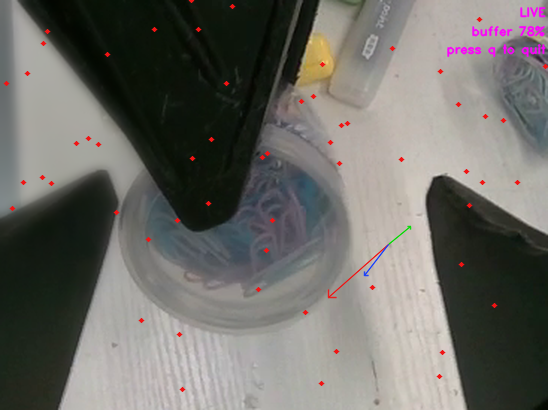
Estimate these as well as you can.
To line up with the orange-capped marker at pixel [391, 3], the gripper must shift right.
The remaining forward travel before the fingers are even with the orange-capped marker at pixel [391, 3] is 15cm.
